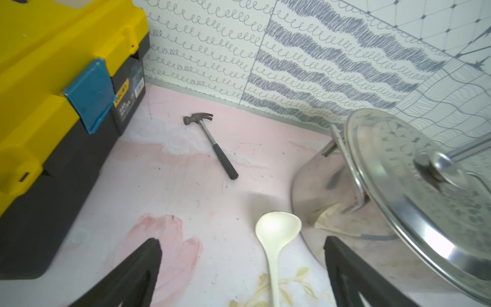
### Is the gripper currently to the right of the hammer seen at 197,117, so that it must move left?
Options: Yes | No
Yes

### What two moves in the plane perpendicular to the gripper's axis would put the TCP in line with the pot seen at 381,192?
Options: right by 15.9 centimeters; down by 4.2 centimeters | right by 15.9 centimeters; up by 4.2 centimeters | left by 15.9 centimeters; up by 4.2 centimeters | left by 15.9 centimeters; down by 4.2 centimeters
right by 15.9 centimeters; down by 4.2 centimeters

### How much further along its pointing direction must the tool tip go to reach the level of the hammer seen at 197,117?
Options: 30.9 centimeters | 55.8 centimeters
30.9 centimeters

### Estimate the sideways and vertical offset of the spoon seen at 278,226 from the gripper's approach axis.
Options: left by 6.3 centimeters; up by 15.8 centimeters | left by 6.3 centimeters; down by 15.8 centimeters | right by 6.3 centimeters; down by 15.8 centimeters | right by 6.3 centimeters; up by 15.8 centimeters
right by 6.3 centimeters; down by 15.8 centimeters

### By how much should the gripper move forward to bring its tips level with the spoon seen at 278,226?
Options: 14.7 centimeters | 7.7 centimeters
14.7 centimeters

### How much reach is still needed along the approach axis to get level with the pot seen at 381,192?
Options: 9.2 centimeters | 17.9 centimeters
9.2 centimeters

